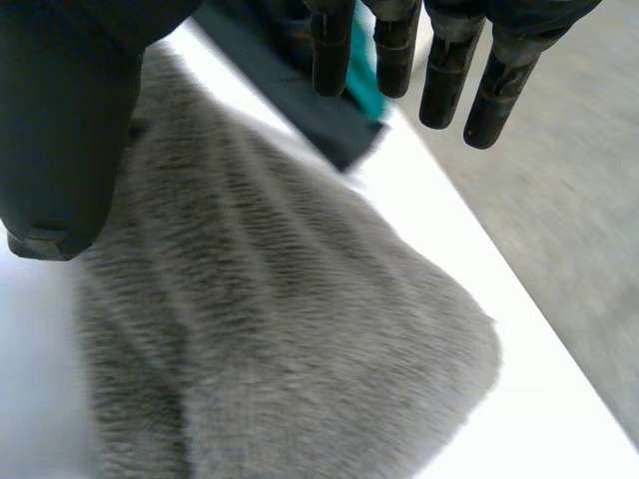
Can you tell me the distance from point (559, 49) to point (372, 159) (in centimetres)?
42.4

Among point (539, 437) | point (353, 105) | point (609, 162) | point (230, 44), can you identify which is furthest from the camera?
point (609, 162)

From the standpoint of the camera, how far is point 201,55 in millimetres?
357

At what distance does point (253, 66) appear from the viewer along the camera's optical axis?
1.305ft

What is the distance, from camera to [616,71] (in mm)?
588

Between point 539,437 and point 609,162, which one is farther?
point 609,162

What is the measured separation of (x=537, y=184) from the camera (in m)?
0.641

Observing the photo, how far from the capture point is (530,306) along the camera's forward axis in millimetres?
580

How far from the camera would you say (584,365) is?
1.824 ft

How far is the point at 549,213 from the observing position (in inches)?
24.44

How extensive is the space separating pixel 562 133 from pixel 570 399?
41.1 cm

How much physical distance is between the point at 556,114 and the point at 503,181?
5.16 inches

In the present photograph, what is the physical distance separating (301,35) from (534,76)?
1.532ft

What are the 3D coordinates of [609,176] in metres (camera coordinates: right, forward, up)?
(0.431, 0.572, 0.089)

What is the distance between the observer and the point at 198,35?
1.225 ft

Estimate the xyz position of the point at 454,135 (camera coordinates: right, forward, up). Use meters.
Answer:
(0.270, 0.764, 0.197)

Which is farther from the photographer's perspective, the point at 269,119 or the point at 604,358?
the point at 604,358

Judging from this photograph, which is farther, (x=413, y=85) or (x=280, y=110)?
(x=413, y=85)

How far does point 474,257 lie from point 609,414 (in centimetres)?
27.5

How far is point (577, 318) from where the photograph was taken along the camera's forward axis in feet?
1.875

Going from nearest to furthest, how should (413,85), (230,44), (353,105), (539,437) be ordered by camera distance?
(539,437) < (230,44) < (353,105) < (413,85)

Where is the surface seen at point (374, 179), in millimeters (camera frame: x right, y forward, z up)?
(68, 458, 67)

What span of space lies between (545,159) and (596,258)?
178 mm
